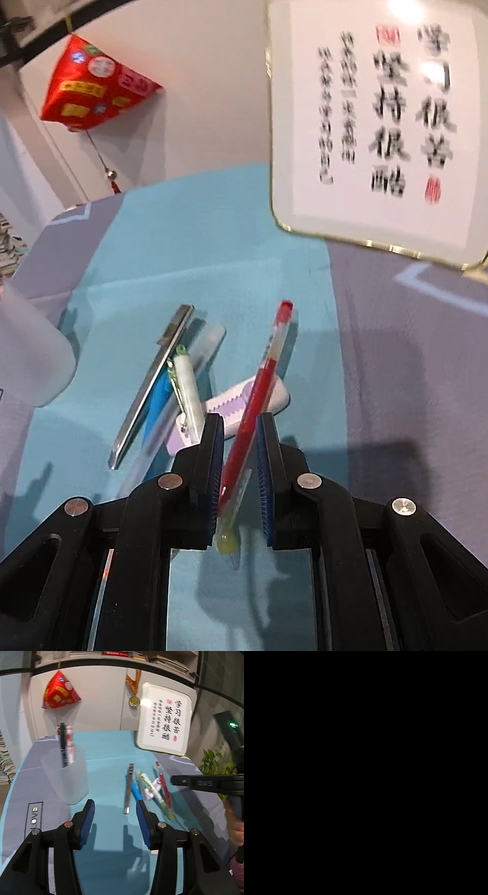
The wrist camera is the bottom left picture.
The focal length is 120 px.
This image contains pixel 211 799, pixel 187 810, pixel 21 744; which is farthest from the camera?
pixel 21 744

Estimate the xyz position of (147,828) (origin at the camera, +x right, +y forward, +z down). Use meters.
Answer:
(0.019, 0.079, 0.042)

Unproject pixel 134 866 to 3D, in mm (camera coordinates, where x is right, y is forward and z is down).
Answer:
(22, 137, 146)

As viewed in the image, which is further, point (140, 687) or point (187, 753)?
point (187, 753)

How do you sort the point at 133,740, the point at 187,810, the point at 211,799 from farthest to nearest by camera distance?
the point at 133,740 → the point at 211,799 → the point at 187,810

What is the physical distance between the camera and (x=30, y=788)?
8.17 inches

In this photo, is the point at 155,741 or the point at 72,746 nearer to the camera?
the point at 72,746

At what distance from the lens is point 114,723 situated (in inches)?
24.98

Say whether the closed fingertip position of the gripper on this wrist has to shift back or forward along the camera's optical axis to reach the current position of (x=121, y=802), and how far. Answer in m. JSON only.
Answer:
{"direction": "forward", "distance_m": 0.094}

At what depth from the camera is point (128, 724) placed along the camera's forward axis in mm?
656

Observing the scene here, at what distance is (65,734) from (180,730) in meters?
0.36

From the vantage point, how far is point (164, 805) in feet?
0.69

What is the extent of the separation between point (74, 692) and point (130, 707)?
0.32 m

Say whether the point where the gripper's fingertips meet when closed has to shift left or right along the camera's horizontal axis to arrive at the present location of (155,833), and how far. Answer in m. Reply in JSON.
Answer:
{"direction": "right", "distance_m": 0.030}

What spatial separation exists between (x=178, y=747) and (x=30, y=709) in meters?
0.75

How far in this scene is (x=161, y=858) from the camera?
0.05m

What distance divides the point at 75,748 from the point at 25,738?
57.5 centimetres

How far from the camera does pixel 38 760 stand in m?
0.28

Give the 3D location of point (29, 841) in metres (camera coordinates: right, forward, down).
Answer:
(-0.062, 0.048, 0.046)

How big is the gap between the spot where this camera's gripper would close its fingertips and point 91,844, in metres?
0.09

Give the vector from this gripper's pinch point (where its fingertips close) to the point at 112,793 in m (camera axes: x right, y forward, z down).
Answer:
(-0.014, 0.108, 0.007)

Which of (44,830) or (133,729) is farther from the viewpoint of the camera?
(133,729)

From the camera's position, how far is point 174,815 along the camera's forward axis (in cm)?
20.1

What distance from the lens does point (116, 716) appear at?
0.60 metres

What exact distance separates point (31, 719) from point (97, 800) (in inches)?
25.00

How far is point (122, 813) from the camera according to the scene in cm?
20.7

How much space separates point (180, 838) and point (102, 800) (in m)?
0.18
